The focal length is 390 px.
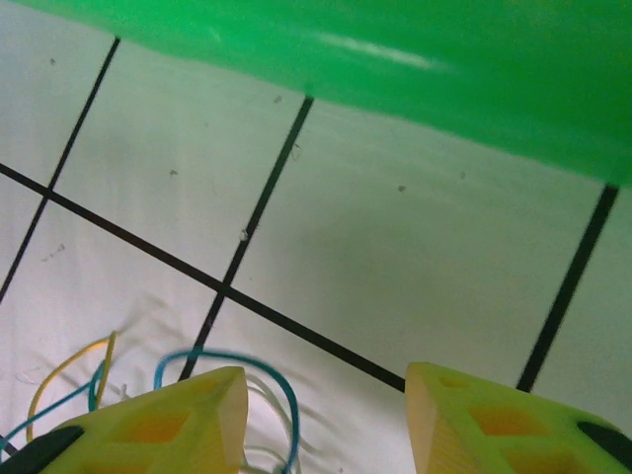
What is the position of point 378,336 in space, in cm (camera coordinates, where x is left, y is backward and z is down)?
(-2.0, -12.4, 3.0)

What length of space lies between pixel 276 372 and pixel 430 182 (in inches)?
3.20

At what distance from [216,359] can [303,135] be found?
0.086 meters

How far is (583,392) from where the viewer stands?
0.348 ft

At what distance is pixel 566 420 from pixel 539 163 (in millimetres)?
80

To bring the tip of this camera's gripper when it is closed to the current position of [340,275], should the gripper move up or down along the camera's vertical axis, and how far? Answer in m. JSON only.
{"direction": "up", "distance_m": 0.023}

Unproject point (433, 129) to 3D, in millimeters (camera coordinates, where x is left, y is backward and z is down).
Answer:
(-38, -127, -36)

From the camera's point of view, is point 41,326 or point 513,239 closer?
point 513,239

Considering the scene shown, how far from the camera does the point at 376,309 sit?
12.5 centimetres

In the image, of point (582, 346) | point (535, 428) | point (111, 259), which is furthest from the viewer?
point (111, 259)

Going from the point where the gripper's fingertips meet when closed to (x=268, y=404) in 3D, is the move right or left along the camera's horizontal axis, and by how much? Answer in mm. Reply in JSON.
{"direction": "left", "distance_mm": 18}

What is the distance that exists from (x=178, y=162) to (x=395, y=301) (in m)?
0.099

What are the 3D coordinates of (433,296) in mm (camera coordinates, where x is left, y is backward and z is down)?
(-36, -121, 17)

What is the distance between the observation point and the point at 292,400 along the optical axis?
12.9 centimetres

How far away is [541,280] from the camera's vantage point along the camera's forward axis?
113mm

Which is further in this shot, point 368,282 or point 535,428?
point 368,282

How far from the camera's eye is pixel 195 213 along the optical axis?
14.9 cm

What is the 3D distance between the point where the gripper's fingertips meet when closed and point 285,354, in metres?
0.041

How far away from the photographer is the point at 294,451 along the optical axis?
126mm

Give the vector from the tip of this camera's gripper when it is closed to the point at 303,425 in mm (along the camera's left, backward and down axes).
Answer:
(6, -34, 26)

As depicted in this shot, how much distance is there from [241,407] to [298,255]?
5.8 centimetres

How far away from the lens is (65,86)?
0.584 ft

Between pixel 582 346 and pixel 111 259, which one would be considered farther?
pixel 111 259

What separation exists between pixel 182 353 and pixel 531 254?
122 mm

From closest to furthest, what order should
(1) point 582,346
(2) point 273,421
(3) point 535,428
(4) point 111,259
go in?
(3) point 535,428 < (1) point 582,346 < (2) point 273,421 < (4) point 111,259

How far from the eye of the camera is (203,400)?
0.073 m

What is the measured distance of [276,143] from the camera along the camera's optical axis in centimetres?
14.3
